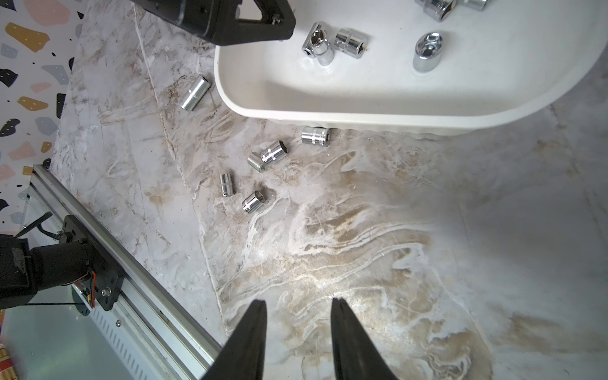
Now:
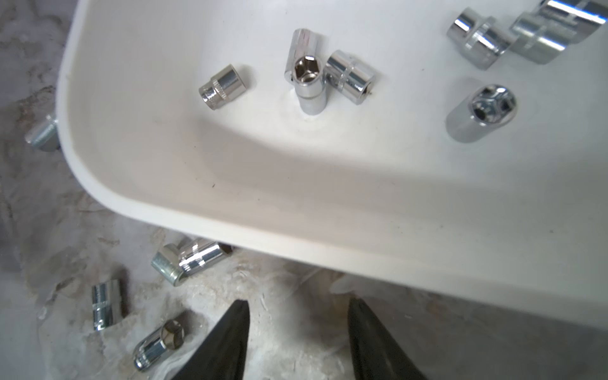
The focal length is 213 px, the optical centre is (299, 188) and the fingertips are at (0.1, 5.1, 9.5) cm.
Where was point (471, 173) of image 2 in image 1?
[426, 90]
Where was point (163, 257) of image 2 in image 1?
[253, 157]
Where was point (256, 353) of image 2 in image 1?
[301, 206]
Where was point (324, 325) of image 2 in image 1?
[337, 188]
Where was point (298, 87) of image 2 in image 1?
[314, 49]
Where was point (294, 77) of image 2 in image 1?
[311, 45]
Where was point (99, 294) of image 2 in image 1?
[223, 179]
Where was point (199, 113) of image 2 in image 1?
[265, 78]
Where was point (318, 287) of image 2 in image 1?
[334, 169]
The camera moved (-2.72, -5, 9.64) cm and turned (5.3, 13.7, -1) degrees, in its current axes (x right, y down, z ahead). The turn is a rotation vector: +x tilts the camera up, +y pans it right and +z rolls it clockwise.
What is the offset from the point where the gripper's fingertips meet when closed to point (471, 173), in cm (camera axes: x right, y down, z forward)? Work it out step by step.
Match in image 1: (426, 90)
Lens distortion: small
Without the rotation = (426, 90) rotated by (-5.3, -13.7, 1) degrees = (363, 123)
Shift in x = 363 - 471 = -108 px
Pixels from centre = 363 - 299 = 64 px
Depth = (focal length * move right - pixels from centre * move ahead) / shift = (213 * (-2.72) - 64 * 9.64) / (-108) = (-579.36 - 616.96) / (-108) = -1196.32 / (-108) = 11.1 cm
Right of the camera = (x - centre x) * depth / focal length = (471 - 299) * 11.1 / 213 = 9.0 cm
Down from the camera = (y - centre y) * depth / focal length = (173 - 188) * 11.1 / 213 = -0.8 cm
From the fingertips = (right, down, depth) - fingertips = (9.0, -0.8, 11.1) - (0.1, 5.1, 9.5) = (8.9, -5.9, 1.6) cm
Would the fingertips close on that exact spot? no
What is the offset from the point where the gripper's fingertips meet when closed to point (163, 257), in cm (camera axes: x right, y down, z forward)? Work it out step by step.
Match in image 1: (253, 157)
Lens distortion: small, but non-square pixels can throw off triangulation
Depth: about 12.5 cm
Right of the camera: about -8.0 cm
Down from the camera: about 3.7 cm
From the fingertips = (right, down, depth) - fingertips = (-8.0, 3.7, 12.5) - (0.1, 5.1, 9.5) = (-8.1, -1.4, 3.0) cm
Would the fingertips close on that exact spot? no
